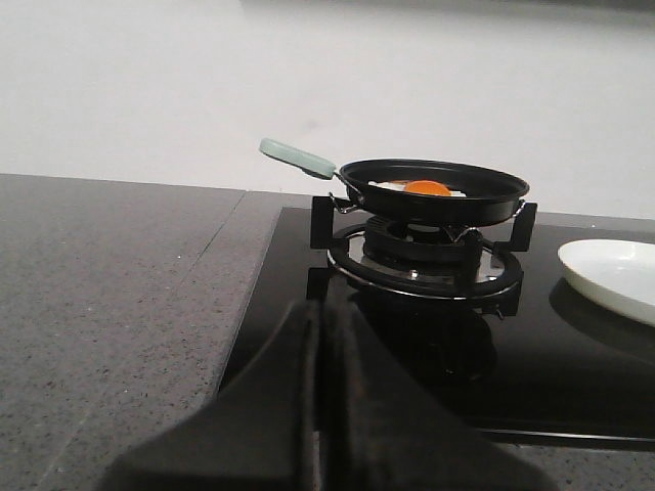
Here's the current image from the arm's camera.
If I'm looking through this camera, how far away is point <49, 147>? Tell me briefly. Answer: Relative to the camera, point <49, 147> sits at a depth of 71.9 centimeters.
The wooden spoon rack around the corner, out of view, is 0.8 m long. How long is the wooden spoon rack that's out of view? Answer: 0.8 m long
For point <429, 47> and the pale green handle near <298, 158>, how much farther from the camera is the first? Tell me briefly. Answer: The front-to-back separation from the pale green handle near <298, 158> back to point <429, 47> is 28.3 centimeters.
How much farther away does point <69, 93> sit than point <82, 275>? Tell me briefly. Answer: The additional distance from the camera to point <69, 93>, beyond point <82, 275>, is 28.3 centimeters.
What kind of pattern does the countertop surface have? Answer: It has a fine speckled pattern.
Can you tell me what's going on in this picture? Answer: A black pan with a pale green handle and something orange inside sits on a black gas cooktop set in a grey counter, with a white dish to the right.
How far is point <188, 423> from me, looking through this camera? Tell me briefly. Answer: Relative to the camera, point <188, 423> sits at a depth of 6.5 centimeters.
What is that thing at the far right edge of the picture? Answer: It is a white, shallow dish, like a plate or bowl.
